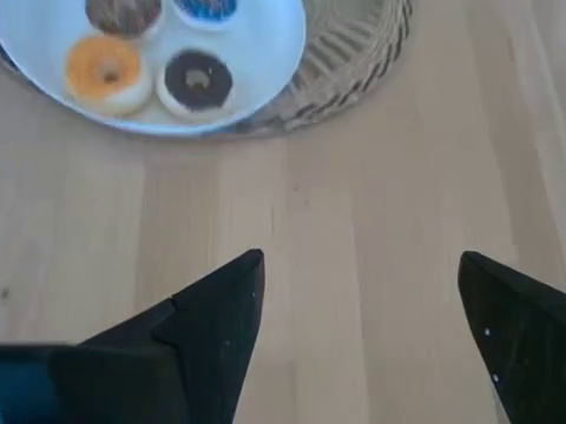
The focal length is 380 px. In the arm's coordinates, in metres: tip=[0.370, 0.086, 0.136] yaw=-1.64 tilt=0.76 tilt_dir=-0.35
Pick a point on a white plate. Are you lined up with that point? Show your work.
White plate: pixel (38, 25)
Spot straight below the gripper: (284, 321)
Offset right in the image ≈ -0.173 m
Offset up in the image ≈ 0.179 m
Image right, in the arm's axes = (cos(yaw), sin(yaw)) = (cos(-1.64), sin(-1.64)) = (-0.069, -0.998)
Image up, in the arm's axes = (-sin(yaw), cos(yaw)) = (0.998, -0.069)
Move = offset right · image right + offset up · image up = -0.173 · (-0.069, -0.998) + 0.179 · (0.998, -0.069) = (0.191, 0.160) m
New position = tip + move = (0.370, 0.086) + (0.191, 0.160) = (0.561, 0.246) m
Distance to move = √(0.191² + 0.160²) = 0.249 m
Lined up (within 0.02 m)? 0.249 ≥ 0.02, so no
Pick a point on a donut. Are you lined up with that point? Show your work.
Donut: pixel (109, 75)
Spot straight below the gripper: (284, 321)
Offset right in the image ≈ -0.121 m
Offset up in the image ≈ 0.140 m
Image right, in the arm's axes = (cos(yaw), sin(yaw)) = (cos(-1.64), sin(-1.64)) = (-0.069, -0.998)
Image up, in the arm's axes = (-sin(yaw), cos(yaw)) = (0.998, -0.069)
Move = offset right · image right + offset up · image up = -0.121 · (-0.069, -0.998) + 0.140 · (0.998, -0.069) = (0.148, 0.111) m
New position = tip + move = (0.370, 0.086) + (0.148, 0.111) = (0.518, 0.197) m
Distance to move = √(0.148² + 0.111²) = 0.185 m
Lined up (within 0.02 m)? 0.185 ≥ 0.02, so no
